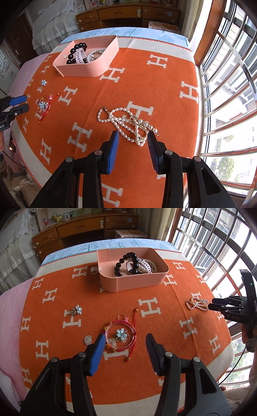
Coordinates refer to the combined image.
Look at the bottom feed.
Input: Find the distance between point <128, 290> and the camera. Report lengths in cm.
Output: 23.4 cm.
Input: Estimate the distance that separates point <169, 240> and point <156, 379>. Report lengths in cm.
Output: 102.9 cm.
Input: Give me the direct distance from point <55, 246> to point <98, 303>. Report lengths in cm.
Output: 110.4 cm.
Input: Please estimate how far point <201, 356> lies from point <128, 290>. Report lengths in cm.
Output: 24.6 cm.
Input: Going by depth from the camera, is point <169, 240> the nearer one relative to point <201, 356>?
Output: No.
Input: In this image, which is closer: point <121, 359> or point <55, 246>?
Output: Point <121, 359>.
